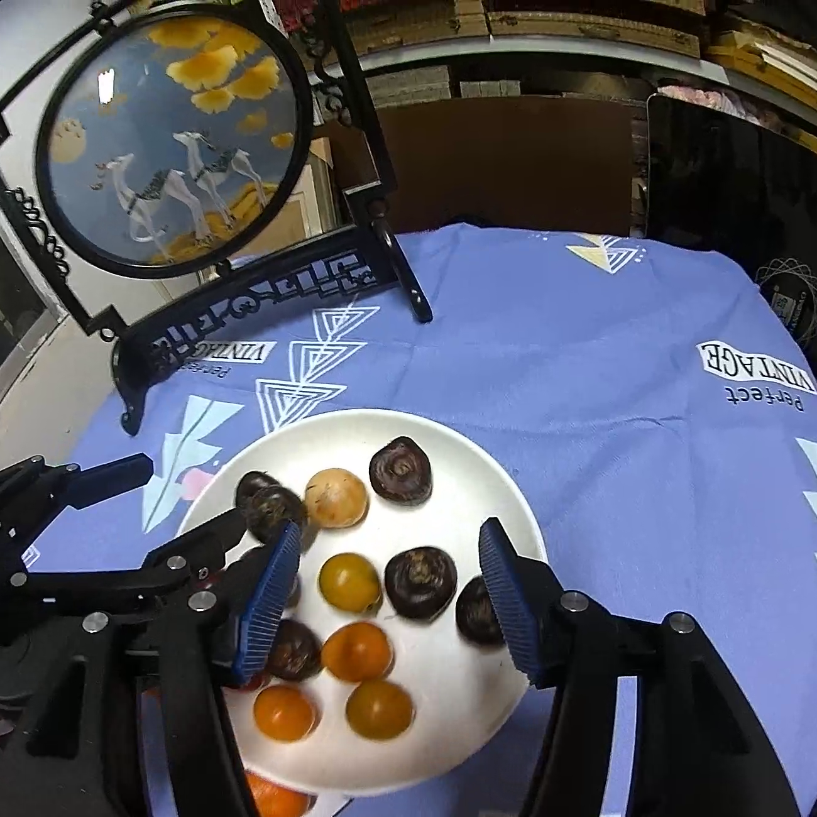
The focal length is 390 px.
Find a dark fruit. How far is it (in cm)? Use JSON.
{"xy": [400, 469], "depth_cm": 25.1}
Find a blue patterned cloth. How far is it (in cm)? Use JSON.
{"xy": [655, 415], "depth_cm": 24.7}
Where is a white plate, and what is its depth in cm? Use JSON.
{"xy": [463, 690], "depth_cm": 17.7}
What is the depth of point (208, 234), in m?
0.332
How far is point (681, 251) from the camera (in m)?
0.367
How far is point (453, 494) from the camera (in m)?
0.249
